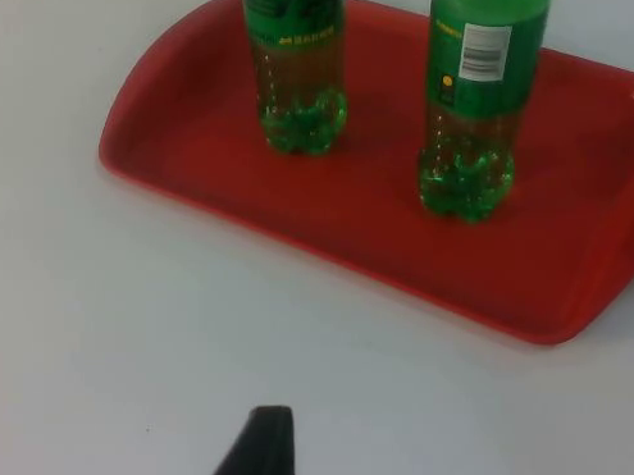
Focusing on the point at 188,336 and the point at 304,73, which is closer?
the point at 188,336

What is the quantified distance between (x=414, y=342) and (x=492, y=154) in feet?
0.401

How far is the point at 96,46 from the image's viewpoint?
2.134 ft

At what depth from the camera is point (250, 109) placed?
0.591 meters

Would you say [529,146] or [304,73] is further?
[529,146]

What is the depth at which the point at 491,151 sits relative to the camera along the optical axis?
470mm

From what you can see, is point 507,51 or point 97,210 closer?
point 507,51

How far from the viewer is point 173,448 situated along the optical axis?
0.419 metres

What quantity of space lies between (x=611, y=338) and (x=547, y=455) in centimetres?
8.6

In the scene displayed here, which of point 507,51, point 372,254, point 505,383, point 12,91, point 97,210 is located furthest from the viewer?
point 12,91

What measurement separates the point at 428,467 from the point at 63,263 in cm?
26.1

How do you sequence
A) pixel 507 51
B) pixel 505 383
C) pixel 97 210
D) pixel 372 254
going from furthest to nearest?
1. pixel 97 210
2. pixel 372 254
3. pixel 505 383
4. pixel 507 51

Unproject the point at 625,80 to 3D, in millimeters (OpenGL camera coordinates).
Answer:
(225, 115, -580)

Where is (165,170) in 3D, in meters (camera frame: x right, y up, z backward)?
(-0.106, 0.047, -0.551)

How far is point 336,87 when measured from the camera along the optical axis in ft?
1.729

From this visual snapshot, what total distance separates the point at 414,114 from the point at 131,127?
206mm

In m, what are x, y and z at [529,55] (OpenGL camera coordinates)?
(0.111, 0.095, -0.414)

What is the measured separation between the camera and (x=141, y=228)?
0.520 m

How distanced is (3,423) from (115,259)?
121 millimetres

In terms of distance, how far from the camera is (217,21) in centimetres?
62.7

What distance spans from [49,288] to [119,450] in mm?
124

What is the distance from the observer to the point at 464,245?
49.9cm

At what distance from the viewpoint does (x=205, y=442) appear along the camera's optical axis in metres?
0.421
